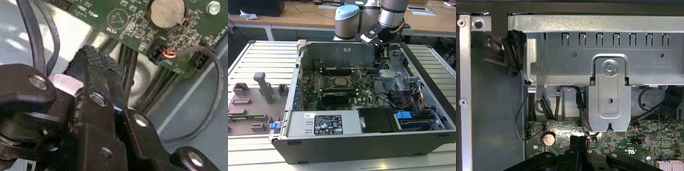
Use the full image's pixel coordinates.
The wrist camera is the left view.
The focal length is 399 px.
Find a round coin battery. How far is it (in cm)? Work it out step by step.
Pixel: (167, 9)
Opposite edges: (146, 16), (186, 2)
Size in the image = sqrt((186 - 146)^2 + (16 - 2)^2) = 42 px
True size ≈ 2.3 cm
Depth = focal length * true size / size in the image = 399 * 2.3 / 42 = 21.8 cm
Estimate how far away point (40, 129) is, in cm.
11.1
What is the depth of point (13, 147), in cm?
10.9
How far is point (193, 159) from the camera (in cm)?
11.8
